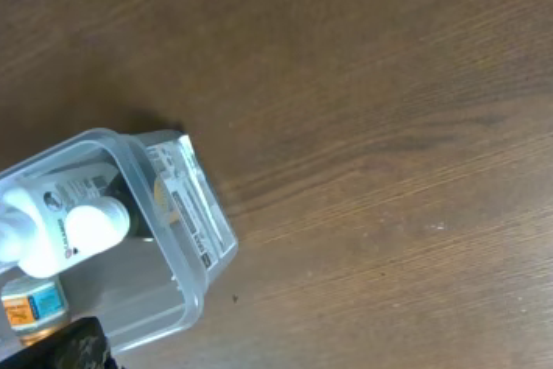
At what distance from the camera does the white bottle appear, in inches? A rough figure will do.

12 inches.

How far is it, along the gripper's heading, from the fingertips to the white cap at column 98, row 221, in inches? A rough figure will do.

7 inches.

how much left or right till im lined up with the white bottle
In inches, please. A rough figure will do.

8 inches left.

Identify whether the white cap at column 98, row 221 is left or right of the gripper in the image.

Left.

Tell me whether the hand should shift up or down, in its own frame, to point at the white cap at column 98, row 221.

Down.

